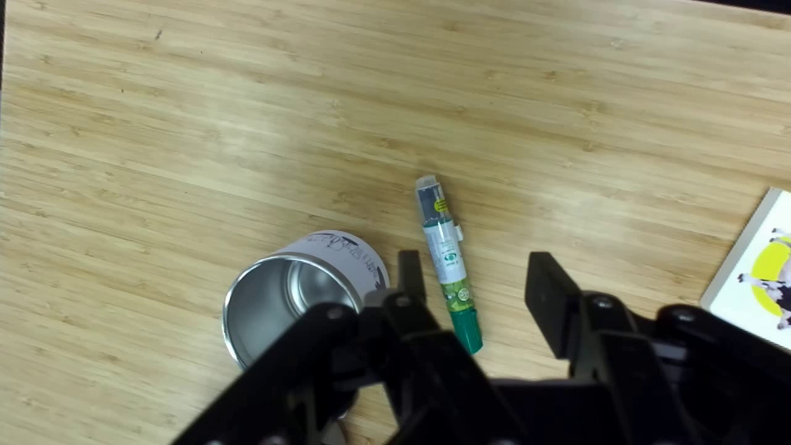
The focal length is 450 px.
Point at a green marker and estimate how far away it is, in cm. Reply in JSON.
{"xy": [443, 232], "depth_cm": 30.7}
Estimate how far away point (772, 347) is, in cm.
10.7
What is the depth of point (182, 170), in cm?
35.7
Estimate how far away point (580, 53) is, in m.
0.294
